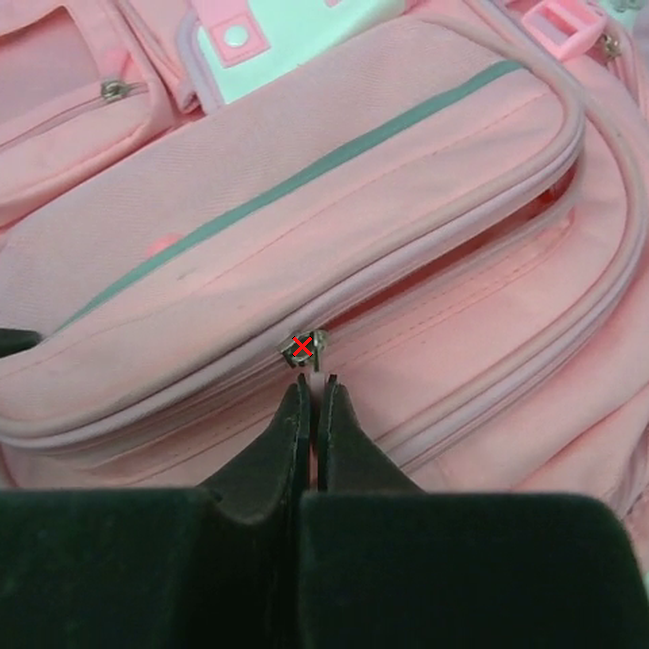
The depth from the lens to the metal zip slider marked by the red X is 15.1 centimeters.
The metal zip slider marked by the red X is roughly 1.1 centimeters across.
